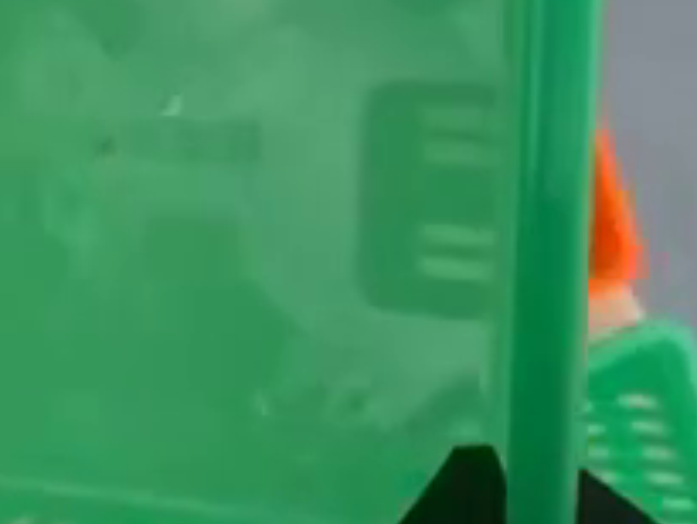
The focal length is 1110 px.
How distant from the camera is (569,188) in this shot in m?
0.074

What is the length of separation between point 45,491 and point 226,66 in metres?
0.094

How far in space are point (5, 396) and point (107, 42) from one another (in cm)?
7.4

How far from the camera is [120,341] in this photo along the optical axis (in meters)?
0.209

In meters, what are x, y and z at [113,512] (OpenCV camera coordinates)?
(-0.045, 0.049, 0.216)

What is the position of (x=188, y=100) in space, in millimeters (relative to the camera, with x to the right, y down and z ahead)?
(-27, -28, 193)

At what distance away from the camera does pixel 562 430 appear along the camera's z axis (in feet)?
0.253

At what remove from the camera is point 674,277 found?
1482 mm

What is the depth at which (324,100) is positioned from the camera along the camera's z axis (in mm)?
184

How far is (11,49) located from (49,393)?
65 mm

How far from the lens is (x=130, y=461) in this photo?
21.5 cm

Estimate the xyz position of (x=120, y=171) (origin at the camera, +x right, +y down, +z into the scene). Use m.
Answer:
(-0.040, -0.016, 0.201)

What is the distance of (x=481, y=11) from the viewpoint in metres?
0.172

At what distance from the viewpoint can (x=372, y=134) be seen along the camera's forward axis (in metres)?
0.183

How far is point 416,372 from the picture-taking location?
189 mm

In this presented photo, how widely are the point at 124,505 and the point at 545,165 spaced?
0.163 meters

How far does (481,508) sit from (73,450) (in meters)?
0.147
